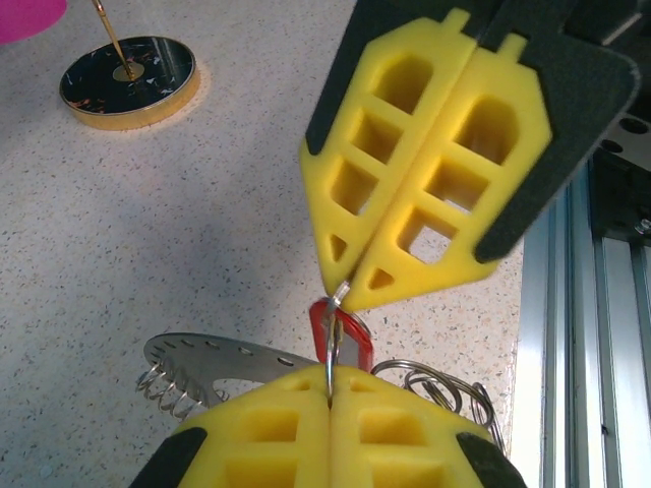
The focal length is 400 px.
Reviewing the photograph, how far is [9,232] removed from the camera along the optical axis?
358 mm

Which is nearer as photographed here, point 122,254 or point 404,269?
point 404,269

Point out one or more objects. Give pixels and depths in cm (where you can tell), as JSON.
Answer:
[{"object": "red key", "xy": [347, 327], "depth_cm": 9.8}, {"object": "keyring", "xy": [219, 358]}]

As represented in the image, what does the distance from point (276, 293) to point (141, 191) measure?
17.7 cm

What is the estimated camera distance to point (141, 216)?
1.195ft

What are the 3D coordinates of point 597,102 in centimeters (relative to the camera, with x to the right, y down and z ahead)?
(4.4, -2.3, 6.3)

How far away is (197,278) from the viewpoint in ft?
1.07

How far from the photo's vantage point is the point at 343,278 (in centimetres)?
9.2

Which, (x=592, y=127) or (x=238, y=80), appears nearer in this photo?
(x=592, y=127)

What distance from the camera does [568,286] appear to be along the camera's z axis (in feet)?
1.04

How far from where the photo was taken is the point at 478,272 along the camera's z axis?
0.253 feet

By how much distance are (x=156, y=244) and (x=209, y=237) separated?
1.83 inches

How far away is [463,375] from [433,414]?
0.23 meters

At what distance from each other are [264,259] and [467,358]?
17.6 cm

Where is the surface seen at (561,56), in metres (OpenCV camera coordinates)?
(0.039, -0.031, 0.064)

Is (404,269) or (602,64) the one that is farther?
(404,269)

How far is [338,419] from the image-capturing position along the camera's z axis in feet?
0.22

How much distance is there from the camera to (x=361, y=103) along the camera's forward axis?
8.2 centimetres
